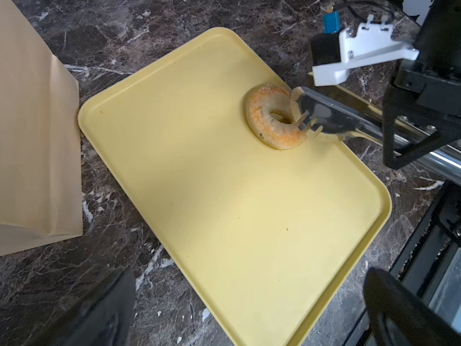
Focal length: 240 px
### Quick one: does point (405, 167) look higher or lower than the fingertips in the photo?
Higher

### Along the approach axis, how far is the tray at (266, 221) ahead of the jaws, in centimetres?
Around 17.5 centimetres

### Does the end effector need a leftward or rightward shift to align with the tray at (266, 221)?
Right

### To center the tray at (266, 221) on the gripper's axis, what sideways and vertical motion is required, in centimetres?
Right: 2.3 centimetres, down: 13.8 centimetres

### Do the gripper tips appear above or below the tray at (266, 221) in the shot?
Below

